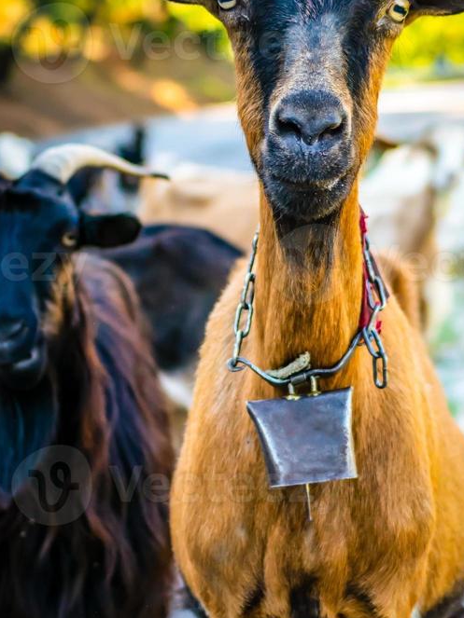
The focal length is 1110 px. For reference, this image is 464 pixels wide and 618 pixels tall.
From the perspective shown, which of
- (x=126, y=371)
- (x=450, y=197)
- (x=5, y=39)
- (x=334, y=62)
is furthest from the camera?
(x=5, y=39)

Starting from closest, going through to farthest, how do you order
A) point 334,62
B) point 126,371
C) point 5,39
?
point 334,62, point 126,371, point 5,39

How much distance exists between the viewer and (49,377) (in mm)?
4628

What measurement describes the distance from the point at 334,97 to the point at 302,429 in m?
0.91

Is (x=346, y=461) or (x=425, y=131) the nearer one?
(x=346, y=461)

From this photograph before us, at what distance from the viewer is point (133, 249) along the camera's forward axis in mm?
6912

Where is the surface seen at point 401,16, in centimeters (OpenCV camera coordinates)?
(49, -84, 315)

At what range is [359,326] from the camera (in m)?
3.22

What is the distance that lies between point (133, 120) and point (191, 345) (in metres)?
29.7

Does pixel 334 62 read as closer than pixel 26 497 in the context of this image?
Yes

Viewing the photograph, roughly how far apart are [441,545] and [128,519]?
165 cm

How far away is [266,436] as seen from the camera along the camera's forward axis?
3070mm

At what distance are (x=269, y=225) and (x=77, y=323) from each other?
183 cm

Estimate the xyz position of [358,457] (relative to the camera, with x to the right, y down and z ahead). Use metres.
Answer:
(0.37, 0.43, 3.23)

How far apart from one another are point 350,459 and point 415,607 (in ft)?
2.40

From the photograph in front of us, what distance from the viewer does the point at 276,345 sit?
3095 mm

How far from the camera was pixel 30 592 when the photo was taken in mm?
4671

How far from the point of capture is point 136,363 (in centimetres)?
528

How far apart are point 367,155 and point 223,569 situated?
1.28 meters

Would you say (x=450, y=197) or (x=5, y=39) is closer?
(x=450, y=197)

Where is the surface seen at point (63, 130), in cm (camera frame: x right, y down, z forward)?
(-477, -506, 3154)

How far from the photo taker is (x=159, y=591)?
492 centimetres

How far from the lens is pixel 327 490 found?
3.18m
